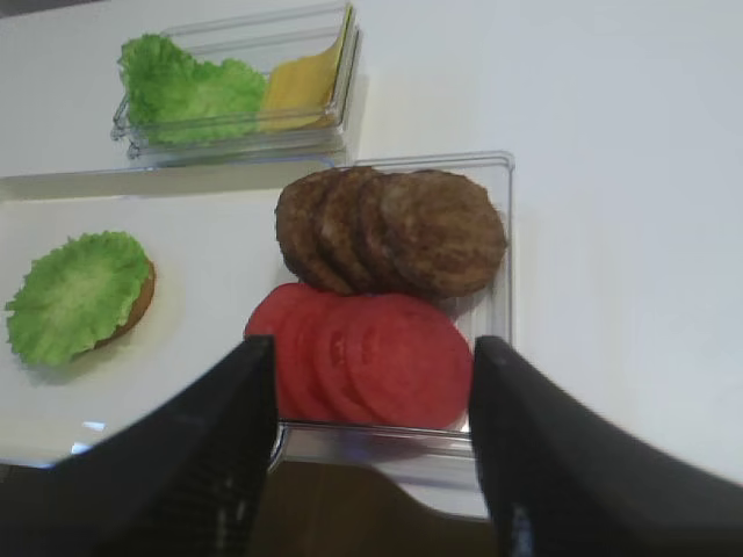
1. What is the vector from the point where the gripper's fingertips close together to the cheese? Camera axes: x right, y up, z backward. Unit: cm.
(-6.1, 18.3, -37.2)
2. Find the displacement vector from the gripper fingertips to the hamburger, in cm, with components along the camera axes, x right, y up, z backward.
(-22.4, -0.2, -31.4)
